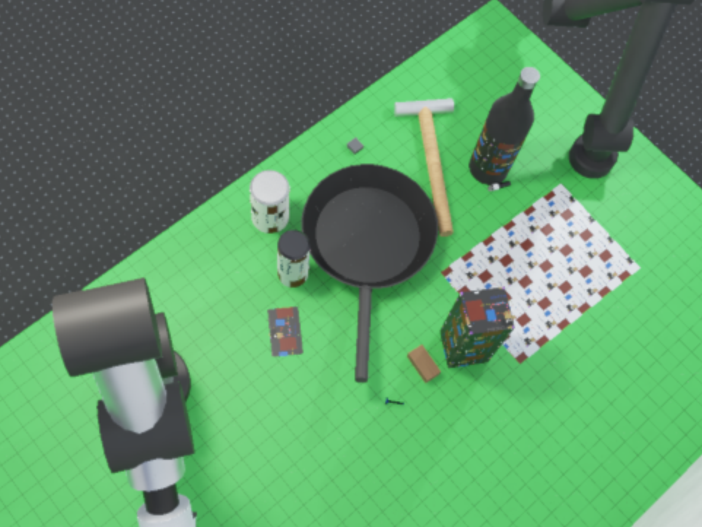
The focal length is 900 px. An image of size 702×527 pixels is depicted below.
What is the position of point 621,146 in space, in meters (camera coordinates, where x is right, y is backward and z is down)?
(0.477, -1.588, -0.206)

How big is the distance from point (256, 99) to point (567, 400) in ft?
4.972

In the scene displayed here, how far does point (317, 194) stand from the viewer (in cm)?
159.0

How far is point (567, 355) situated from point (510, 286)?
0.153 m

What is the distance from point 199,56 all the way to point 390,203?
132.8 centimetres

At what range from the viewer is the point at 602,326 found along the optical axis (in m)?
1.571

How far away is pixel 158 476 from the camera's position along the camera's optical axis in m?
1.119

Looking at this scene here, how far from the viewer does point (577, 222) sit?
5.393 ft

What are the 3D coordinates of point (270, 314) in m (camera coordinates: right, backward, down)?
(-0.137, -1.533, 0.087)

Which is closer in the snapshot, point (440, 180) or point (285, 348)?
point (285, 348)

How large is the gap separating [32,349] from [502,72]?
1.012 meters

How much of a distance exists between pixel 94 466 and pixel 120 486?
0.054 metres

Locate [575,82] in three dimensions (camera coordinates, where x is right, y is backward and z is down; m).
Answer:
(0.440, -1.760, -0.355)

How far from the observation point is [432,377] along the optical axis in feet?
4.906

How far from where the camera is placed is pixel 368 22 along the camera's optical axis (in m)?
2.816

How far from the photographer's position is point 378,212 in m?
1.618

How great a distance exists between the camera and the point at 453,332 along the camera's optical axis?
144.7cm

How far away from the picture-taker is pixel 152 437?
3.588 ft

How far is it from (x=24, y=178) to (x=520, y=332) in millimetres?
1600
